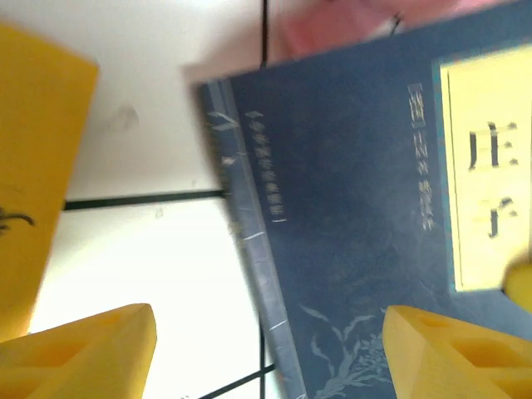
[request] If the yellow book at (x=46, y=82) were pushed straight away from the dark blue book at (x=374, y=158), which way would it move from the camera's view, right or left?
[reply] left
[request] Two claims: the yellow book at (x=46, y=82) is to the left of the dark blue book at (x=374, y=158), or the yellow book at (x=46, y=82) is to the right of the dark blue book at (x=374, y=158), from the camera's view. Which direction appears in the false claim: left or right?
[reply] right
